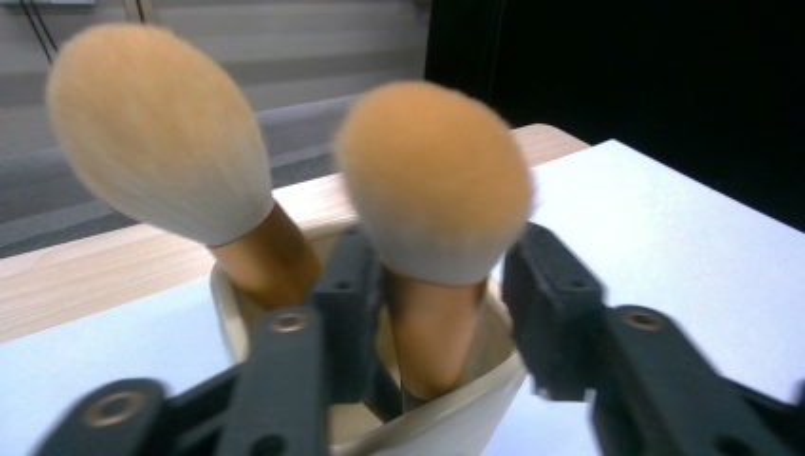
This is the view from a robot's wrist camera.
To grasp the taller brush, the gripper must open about 3.7 centimeters.
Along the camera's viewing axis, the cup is 10.6 centimeters out.
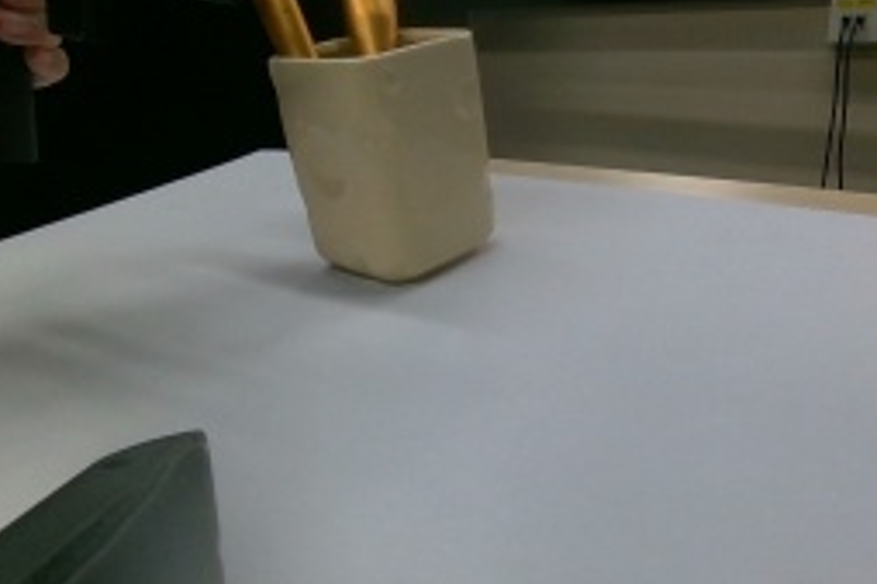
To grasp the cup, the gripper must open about 9.6 centimeters.
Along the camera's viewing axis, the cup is 34.3 centimeters out.
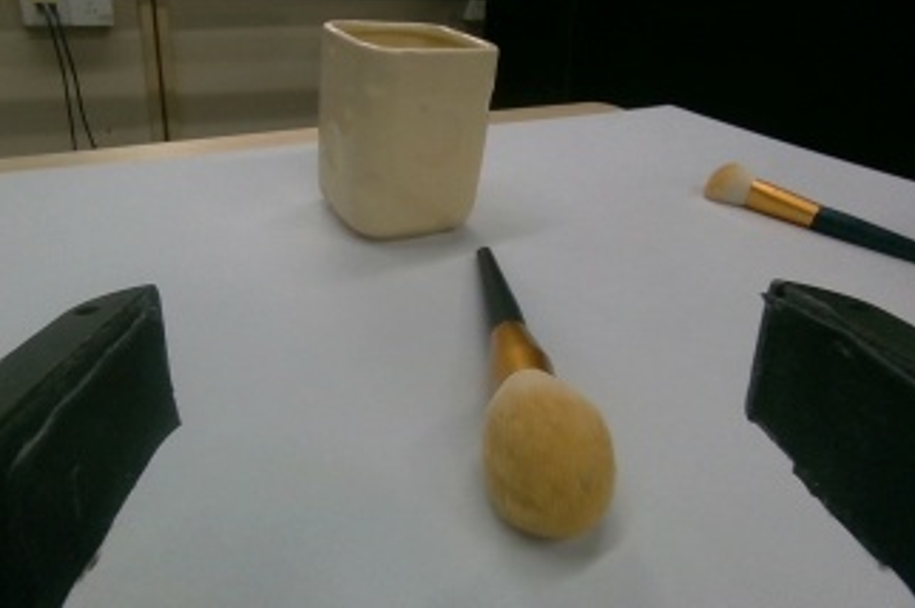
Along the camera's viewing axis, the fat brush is 18.5 centimeters out.
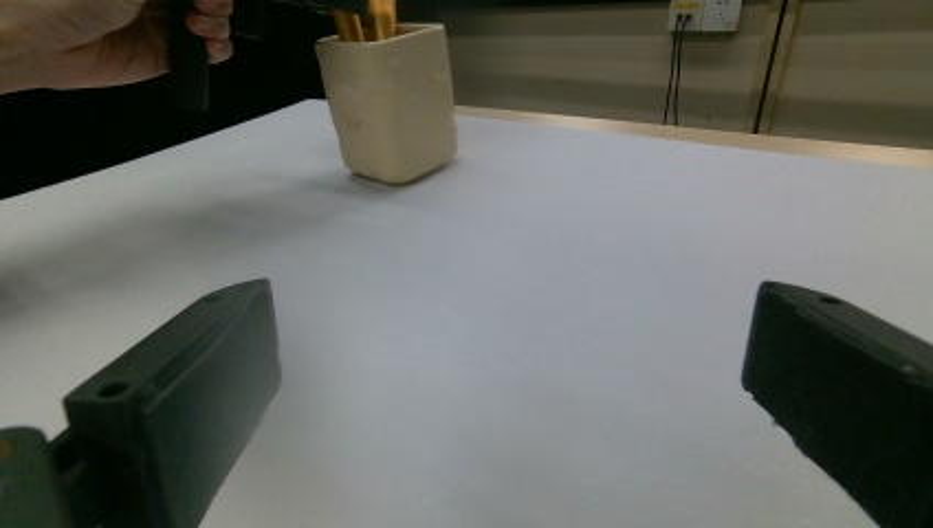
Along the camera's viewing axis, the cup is 34.6 centimeters out.
